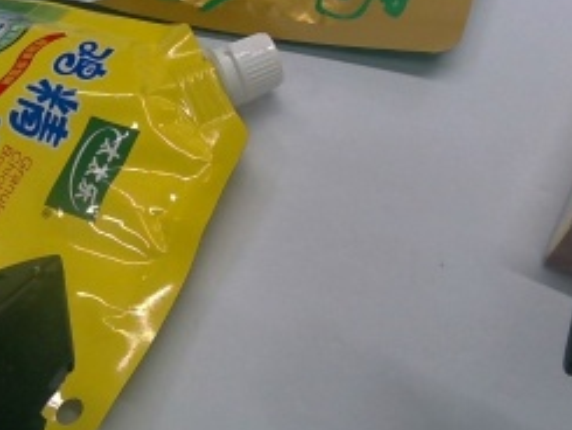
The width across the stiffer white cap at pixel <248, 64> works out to 21 mm.
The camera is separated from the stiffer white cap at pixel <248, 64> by 175 mm.
